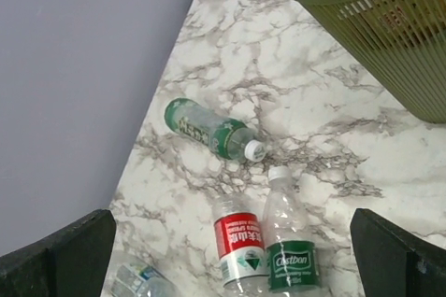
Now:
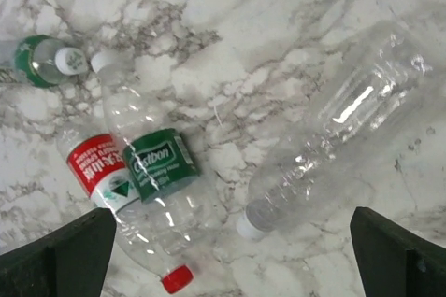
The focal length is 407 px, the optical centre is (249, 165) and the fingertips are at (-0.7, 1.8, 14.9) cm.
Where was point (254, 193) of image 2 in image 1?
out of view
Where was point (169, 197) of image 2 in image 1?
[294, 295]
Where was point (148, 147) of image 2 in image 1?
[293, 250]
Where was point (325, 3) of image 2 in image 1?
out of view
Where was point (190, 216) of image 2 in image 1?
out of view
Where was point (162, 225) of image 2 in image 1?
out of view
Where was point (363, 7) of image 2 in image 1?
out of view
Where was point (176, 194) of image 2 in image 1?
[298, 294]
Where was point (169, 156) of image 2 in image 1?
[306, 263]
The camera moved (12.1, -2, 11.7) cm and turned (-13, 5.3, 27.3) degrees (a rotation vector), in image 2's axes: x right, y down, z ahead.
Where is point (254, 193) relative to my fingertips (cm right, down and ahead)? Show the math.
Same point in image 1: out of view, so can't triangulate
Depth ~ 39.0 cm
Right of the camera = (x - centre x) * depth / focal length = (254 - 249) * 39.0 / 407 = 0.5 cm
Down from the camera = (y - centre y) * depth / focal length = (193 - 165) * 39.0 / 407 = 2.7 cm
From the fingertips = (right, down, depth) - fingertips = (0.5, 2.7, 39.0) - (-0.7, 1.8, 14.9) = (1.2, 0.9, 24.1) cm
Is that point where the fingertips would close? no
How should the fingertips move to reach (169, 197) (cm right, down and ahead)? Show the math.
Same point in image 1: (294, 295)
Lens distortion: small
With the camera's turn undone = (294, 295) rotated by (13, -5.3, -27.3) degrees = (287, 177)
Shift in x = 287 - 169 = 118 px
Pixels from centre = 287 - 249 = 38 px
Depth = (focal length * move right - pixels from centre * move ahead) / shift = (407 * 12.1 - 38 * 11.7) / 118 = (4924.7 - 444.6) / 118 = 4480.1 / 118 = 38.0 cm
Right of the camera = (x - centre x) * depth / focal length = (169 - 249) * 38.0 / 407 = -7.5 cm
Down from the camera = (y - centre y) * depth / focal length = (197 - 165) * 38.0 / 407 = 3.0 cm
From the fingertips = (right, down, depth) - fingertips = (-7.5, 3.0, 38.0) - (-0.7, 1.8, 14.9) = (-6.8, 1.2, 23.1) cm
Is that point where the fingertips would close? no
